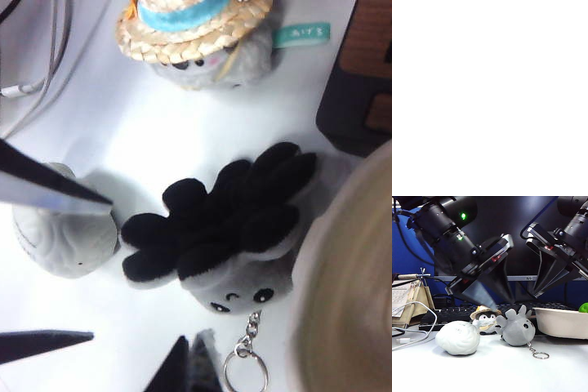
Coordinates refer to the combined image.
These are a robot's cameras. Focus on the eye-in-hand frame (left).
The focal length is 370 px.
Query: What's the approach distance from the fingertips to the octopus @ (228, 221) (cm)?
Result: 6.2
